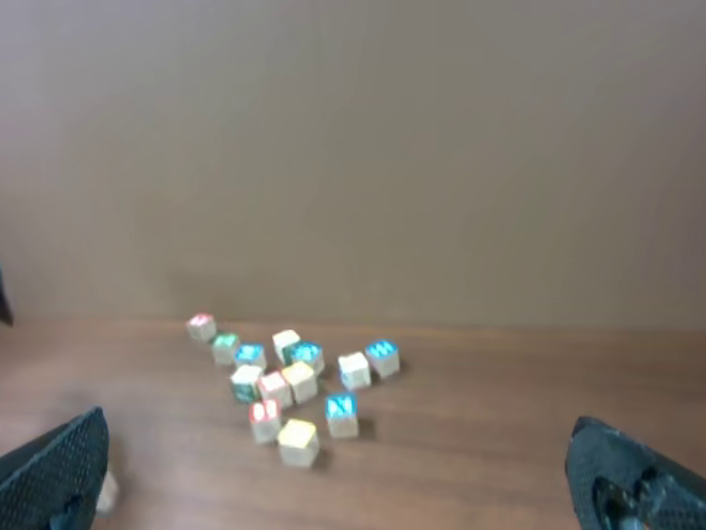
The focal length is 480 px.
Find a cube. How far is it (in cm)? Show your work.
Position in the image: (299, 442)
Opposite edges: (298, 420), (298, 465)
Span in pixels = 465 - 420 = 45 px
Physical span: about 4.3 cm
Distance from the camera = focal length * physical span / span in pixels = 480 * 4.3 / 45 = 45.9 cm
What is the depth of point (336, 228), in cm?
65.6
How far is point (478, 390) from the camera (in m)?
0.53
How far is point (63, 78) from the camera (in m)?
0.68
